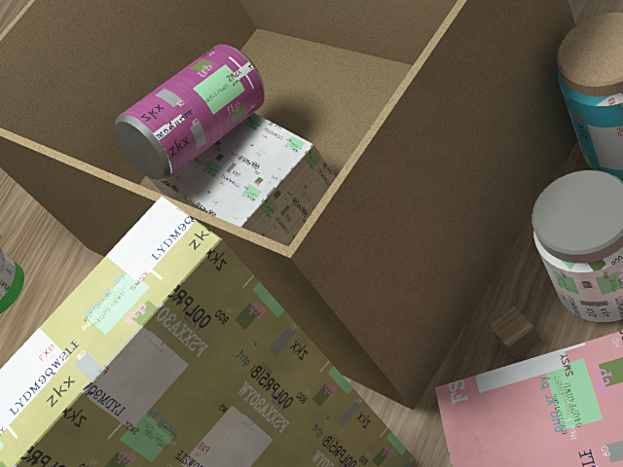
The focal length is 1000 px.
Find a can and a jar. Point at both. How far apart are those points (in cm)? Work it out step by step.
Can: pixel (190, 112), depth ≈ 82.1 cm
Jar: pixel (583, 242), depth ≈ 65.1 cm
Difference across the image ≈ 29.6 cm
Depth difference = 82.1 − 65.1 = 17.0 cm
Distance = √(difference across the image² + depth difference²) = √(29.6² + 17.0²) = 34.1 cm
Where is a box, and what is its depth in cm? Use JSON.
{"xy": [255, 180], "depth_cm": 84.9}
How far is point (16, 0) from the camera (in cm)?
130.5
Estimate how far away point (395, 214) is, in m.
0.650
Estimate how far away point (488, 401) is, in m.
0.698
